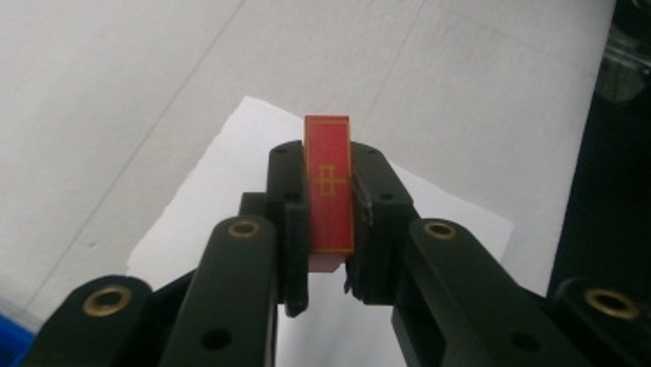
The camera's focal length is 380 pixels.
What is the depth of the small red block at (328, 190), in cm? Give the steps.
Actual size ≈ 4.3 cm
Endpoints: (325, 115), (332, 270)
Size in pixels = √((332 − 325)² + (270 − 115)²) = 155 px
Distance = focal length × actual size ÷ size in pixels = 380 × 4.3 ÷ 155 = 10.5 cm
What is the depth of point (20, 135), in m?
0.178
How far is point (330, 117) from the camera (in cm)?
10.5
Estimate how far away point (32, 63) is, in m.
0.191
